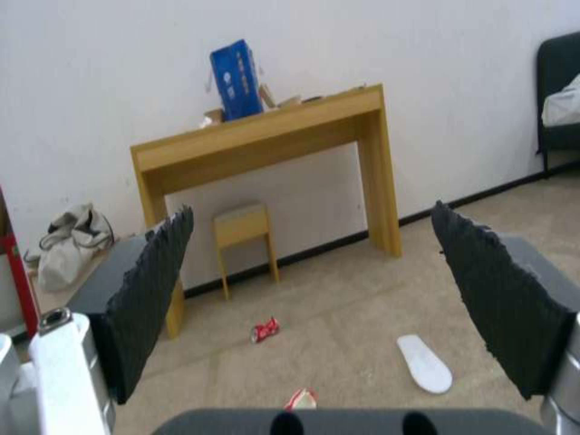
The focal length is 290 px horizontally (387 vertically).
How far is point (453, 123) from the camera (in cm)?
225.2
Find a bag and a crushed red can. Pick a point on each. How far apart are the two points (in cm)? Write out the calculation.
Bag: at (81, 231), depth ~ 143.9 cm
Crushed red can: at (260, 331), depth ~ 134.7 cm
Gap in the image plane ~ 95.4 cm
Depth gap = 143.9 - 134.7 = 9.2 cm
Total distance = sqrt(gap in the image plane**2 + depth gap**2) = sqrt(95.4**2 + 9.2**2) = 95.8 cm
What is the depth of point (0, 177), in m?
1.79
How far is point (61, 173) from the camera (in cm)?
184.2
